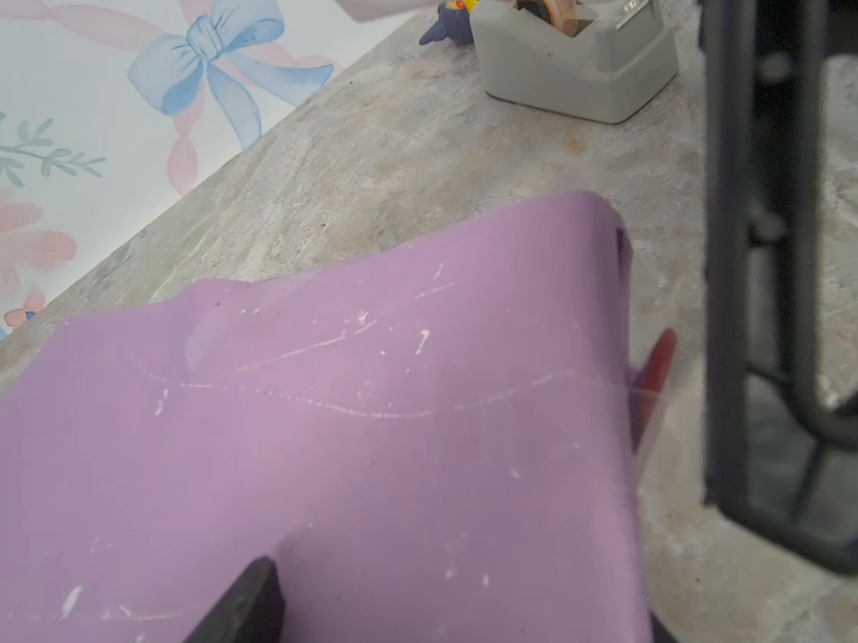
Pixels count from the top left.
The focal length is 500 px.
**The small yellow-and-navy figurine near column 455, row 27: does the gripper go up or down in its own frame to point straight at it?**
up

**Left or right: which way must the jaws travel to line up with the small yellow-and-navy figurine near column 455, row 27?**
right

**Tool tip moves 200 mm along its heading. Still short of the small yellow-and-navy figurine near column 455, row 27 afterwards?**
yes

